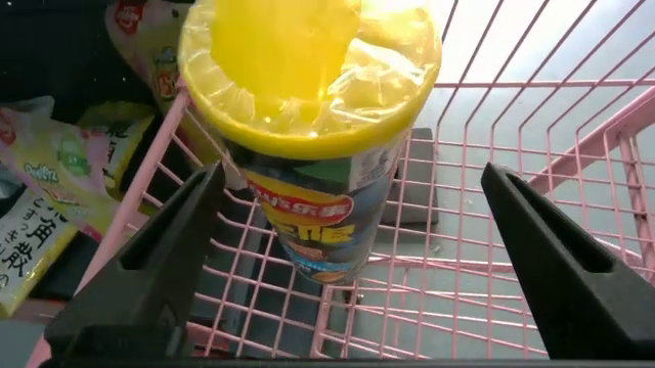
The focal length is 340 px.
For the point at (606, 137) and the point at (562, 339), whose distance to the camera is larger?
the point at (606, 137)
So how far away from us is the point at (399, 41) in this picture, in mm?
89mm
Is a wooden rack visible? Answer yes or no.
no
